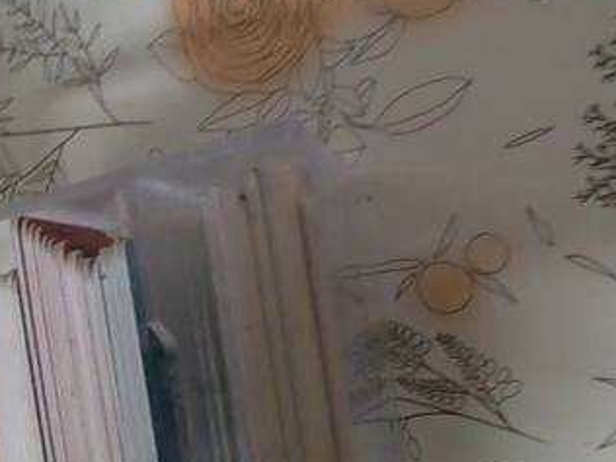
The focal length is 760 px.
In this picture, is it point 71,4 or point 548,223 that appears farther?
point 71,4

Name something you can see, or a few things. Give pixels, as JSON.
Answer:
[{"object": "credit cards", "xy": [78, 373]}]

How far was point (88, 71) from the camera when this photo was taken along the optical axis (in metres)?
0.194

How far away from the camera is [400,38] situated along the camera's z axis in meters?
0.155

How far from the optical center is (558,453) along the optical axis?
0.468 feet

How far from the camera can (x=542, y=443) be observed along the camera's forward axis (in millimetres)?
144

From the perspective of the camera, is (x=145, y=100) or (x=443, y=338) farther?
(x=145, y=100)

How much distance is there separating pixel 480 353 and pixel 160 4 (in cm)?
10.9

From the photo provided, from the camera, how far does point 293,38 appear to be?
0.166 meters

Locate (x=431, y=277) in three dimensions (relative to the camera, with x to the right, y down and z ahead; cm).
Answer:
(2.5, 1.0, 15.3)

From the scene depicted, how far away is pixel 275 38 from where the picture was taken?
0.168 m

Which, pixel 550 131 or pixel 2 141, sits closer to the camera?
pixel 550 131

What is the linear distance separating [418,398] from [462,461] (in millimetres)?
15

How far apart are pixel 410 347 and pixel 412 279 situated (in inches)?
0.56

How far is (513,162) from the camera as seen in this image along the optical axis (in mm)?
145

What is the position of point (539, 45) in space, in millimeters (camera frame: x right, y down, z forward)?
(43, -35, 142)

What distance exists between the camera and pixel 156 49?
184 mm
